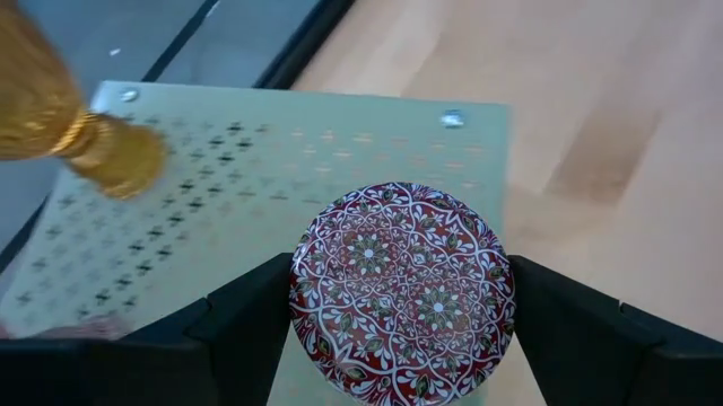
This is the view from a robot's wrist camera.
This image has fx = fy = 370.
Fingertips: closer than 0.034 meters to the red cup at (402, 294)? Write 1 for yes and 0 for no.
1
